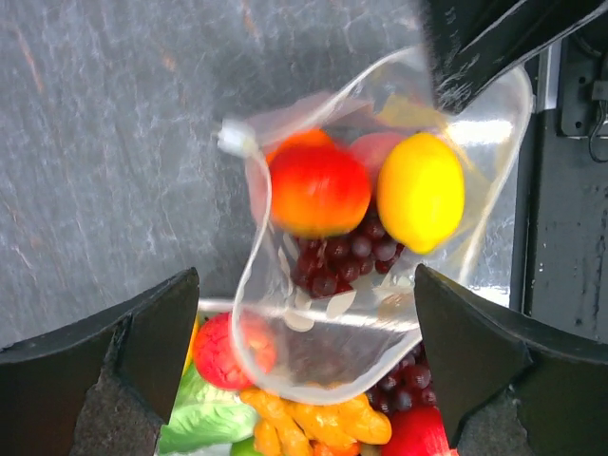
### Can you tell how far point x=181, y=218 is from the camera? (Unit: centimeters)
Approx. 43.1 centimeters

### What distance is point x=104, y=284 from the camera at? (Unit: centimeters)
Approx. 46.0 centimeters

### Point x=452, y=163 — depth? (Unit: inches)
Approx. 10.3 inches

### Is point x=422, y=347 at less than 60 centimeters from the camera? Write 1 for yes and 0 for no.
1

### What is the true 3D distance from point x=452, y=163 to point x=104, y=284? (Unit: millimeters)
Approx. 423 millimeters

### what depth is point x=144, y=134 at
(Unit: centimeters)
Approx. 42.5 centimeters

